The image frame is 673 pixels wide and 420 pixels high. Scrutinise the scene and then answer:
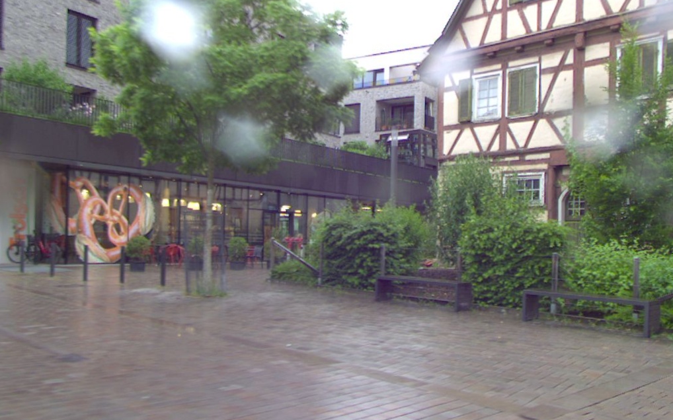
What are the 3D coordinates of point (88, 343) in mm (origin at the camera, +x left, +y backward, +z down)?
(3037, -7939, 1578)

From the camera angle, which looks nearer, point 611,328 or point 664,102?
point 611,328

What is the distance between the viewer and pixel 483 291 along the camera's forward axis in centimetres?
1250

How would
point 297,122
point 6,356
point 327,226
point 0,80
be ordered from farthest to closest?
1. point 0,80
2. point 327,226
3. point 297,122
4. point 6,356

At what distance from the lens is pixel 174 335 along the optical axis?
8.60 meters

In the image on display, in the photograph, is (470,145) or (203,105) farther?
(470,145)

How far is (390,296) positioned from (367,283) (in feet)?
4.58

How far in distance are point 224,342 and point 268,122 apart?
7.31 meters

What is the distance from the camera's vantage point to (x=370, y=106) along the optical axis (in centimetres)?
5346

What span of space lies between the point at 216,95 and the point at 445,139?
387 inches

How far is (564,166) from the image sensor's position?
17.9 meters

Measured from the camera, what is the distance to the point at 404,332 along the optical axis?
9.24 meters

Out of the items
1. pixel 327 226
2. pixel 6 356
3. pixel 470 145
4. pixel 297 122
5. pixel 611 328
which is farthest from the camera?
pixel 470 145

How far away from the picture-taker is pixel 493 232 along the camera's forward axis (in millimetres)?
12072

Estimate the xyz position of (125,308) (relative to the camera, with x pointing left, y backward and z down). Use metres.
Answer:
(3.67, -11.29, 1.64)

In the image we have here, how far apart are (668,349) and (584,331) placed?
52.2 inches

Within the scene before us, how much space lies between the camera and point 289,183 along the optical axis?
1214 inches

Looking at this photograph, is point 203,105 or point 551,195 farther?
point 551,195

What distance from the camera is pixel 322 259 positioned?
1565 cm

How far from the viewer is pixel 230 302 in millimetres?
12281

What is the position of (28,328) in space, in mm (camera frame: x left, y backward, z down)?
(4295, -9032, 1595)

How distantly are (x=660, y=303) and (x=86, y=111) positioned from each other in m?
19.9

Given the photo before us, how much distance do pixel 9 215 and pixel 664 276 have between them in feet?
67.2
